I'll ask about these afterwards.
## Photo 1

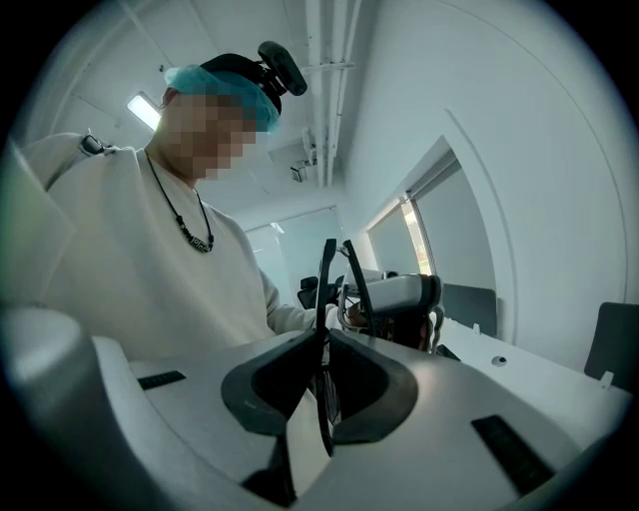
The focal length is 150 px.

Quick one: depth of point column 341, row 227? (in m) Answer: 2.6 m
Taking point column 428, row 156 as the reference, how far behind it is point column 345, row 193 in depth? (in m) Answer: 2.0 m
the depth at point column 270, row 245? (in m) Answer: 2.7 m
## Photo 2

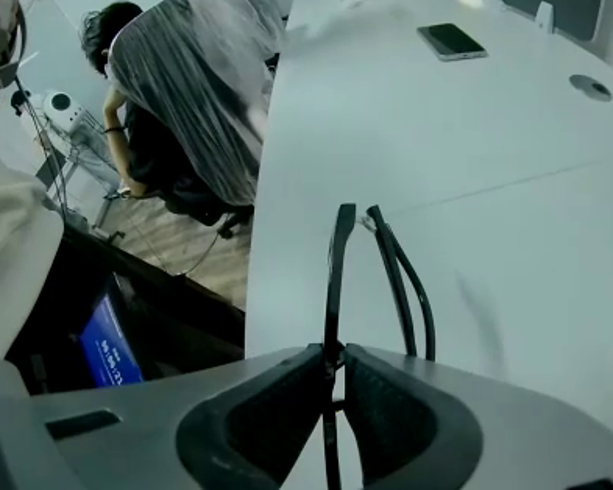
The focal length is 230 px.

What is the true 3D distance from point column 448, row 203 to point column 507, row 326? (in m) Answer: 0.1 m
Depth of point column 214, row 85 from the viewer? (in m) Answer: 0.5 m
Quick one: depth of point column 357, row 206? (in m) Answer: 0.2 m
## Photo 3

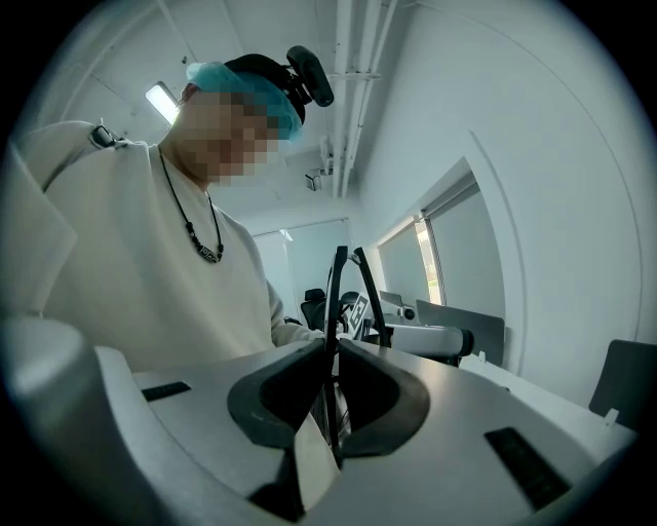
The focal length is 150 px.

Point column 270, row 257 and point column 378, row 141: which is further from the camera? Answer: point column 270, row 257
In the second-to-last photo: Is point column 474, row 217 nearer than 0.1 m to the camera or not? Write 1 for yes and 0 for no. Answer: 0
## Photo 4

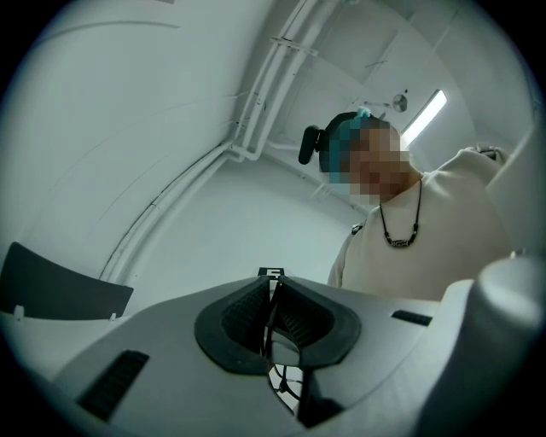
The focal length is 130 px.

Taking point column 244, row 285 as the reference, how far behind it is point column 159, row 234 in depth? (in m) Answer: 0.7 m
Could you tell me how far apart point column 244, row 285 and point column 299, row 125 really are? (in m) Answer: 2.2 m
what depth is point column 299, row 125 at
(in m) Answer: 1.7 m
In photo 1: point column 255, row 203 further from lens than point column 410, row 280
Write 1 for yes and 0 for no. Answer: 1
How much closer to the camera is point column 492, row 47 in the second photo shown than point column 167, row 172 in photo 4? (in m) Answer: 0.5 m
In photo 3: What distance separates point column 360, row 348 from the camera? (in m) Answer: 0.1 m
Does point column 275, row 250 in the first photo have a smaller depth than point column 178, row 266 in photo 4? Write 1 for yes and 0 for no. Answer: 0
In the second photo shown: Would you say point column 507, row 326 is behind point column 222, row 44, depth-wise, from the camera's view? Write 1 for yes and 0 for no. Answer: 0
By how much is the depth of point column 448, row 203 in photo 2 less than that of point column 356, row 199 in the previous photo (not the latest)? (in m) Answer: 2.5 m
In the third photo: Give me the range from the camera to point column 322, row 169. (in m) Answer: 2.5 m
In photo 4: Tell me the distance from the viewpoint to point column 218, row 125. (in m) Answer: 1.1 m
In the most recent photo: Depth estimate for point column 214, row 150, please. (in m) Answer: 1.3 m
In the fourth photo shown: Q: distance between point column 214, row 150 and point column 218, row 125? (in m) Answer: 0.3 m
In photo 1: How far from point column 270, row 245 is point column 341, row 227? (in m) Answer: 1.4 m
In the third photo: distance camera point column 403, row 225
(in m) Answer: 1.6 m
